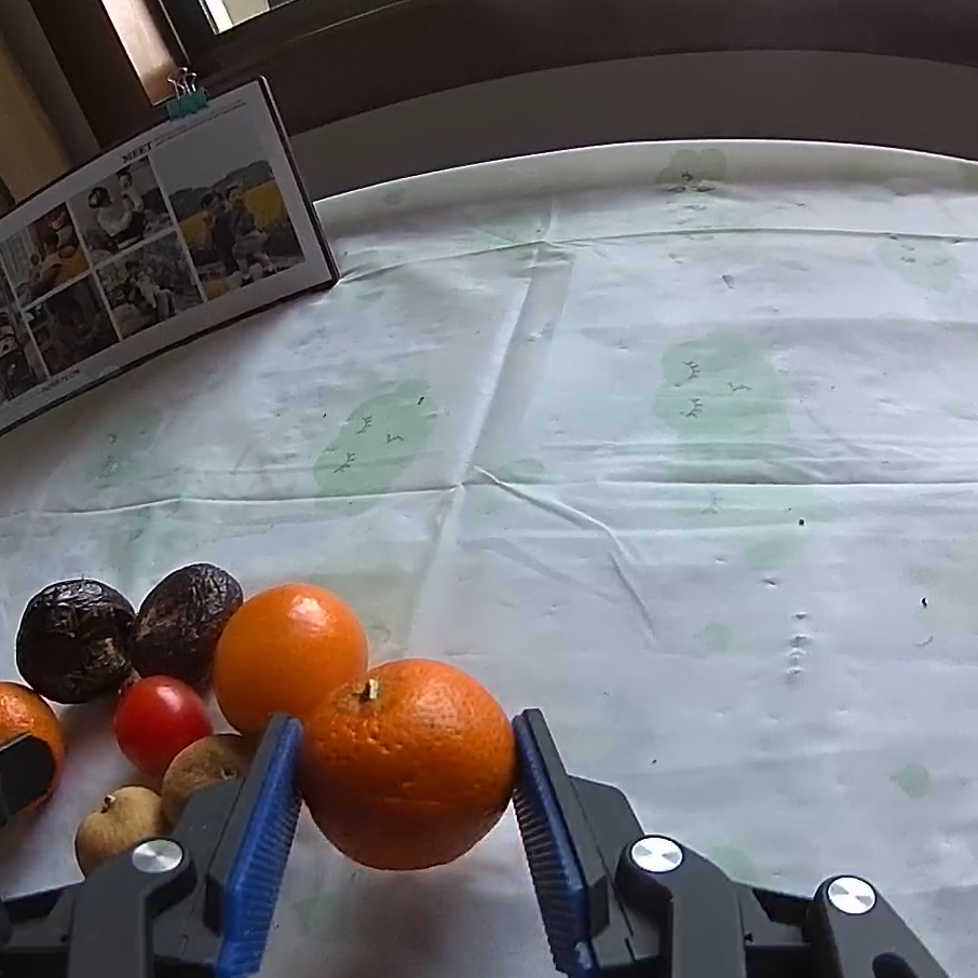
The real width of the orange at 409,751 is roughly 0.037m.
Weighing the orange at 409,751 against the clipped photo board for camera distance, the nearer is the orange.
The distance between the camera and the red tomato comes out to 0.154m.
